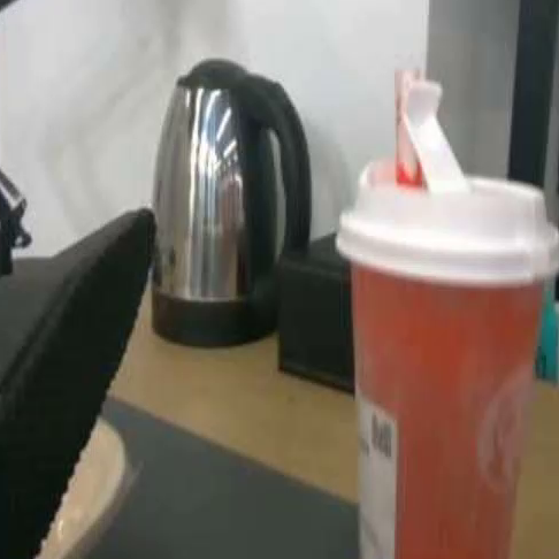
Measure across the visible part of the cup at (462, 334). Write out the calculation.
True size ≈ 6.5 cm
Edges: (354, 334), (537, 334)
Size in pixels = 537 − 354 = 183 px
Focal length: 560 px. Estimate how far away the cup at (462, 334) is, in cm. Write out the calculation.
Distance from the camera = focal length × true size / size in pixels = 560 × 6.5 / 183 = 19.9 cm
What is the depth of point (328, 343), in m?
0.548
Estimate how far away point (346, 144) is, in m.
0.673
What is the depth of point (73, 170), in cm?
93.8
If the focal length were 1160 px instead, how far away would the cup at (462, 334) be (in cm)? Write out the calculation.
Distance from the camera = focal length × true size / size in pixels = 1160 × 6.5 / 183 = 41.2 cm
